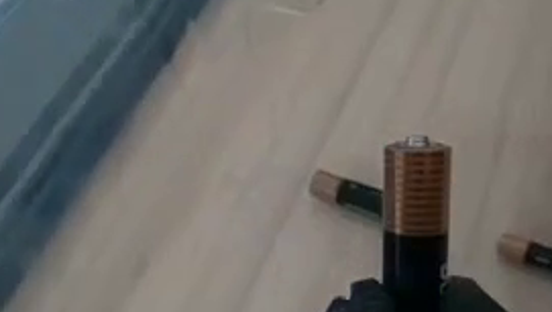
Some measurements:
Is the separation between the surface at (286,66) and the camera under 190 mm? No
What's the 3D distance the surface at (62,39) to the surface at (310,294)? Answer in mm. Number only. 158
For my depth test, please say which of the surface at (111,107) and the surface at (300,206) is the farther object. surface at (111,107)
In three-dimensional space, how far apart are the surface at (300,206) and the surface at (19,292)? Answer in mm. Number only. 158
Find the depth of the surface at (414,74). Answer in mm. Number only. 378
